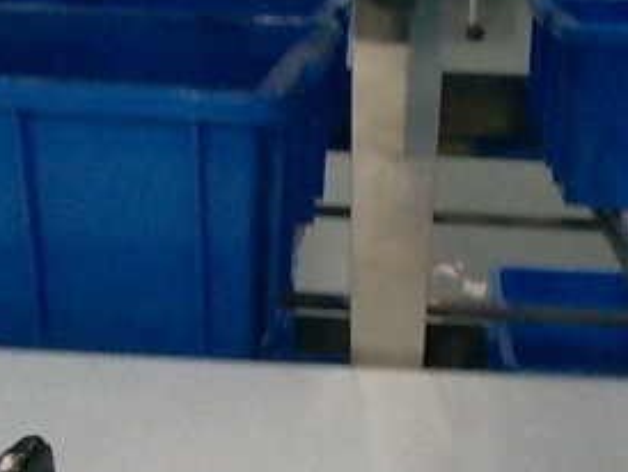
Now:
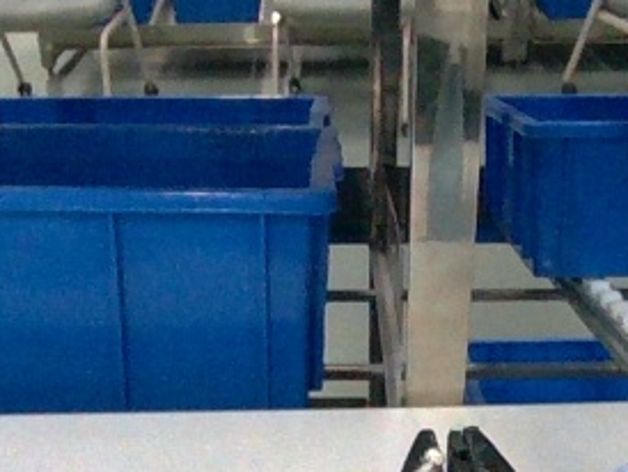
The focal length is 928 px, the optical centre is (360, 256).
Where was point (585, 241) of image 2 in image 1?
[627, 167]
